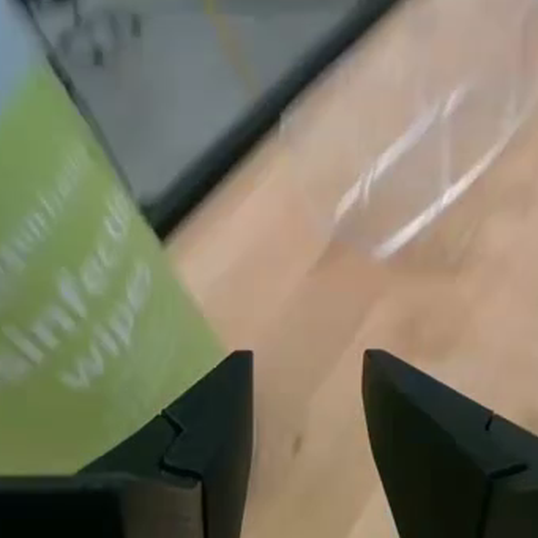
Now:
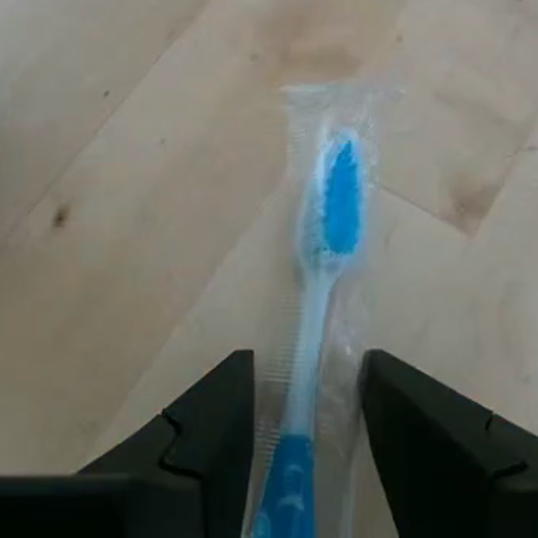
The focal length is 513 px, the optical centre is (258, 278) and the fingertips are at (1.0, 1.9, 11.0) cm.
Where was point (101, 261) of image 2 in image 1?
[321, 470]
